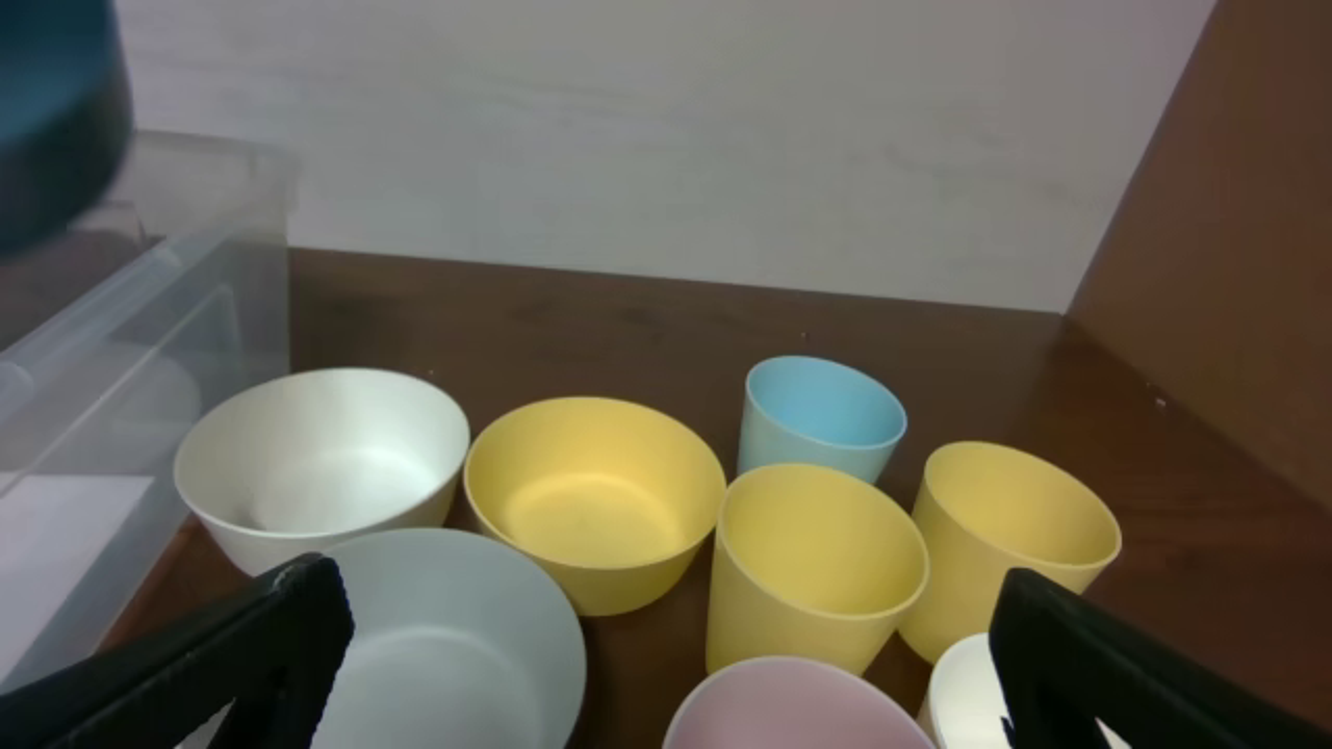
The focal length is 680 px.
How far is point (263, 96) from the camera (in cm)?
50.8
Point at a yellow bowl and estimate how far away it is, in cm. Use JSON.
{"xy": [594, 479], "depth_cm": 36.6}
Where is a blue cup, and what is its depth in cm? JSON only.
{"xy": [825, 417], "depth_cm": 35.3}
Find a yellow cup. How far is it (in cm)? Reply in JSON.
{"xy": [821, 560], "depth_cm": 28.2}
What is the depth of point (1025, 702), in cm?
8.4
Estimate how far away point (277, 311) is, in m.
0.372
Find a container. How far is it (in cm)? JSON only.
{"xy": [146, 298], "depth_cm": 23.0}
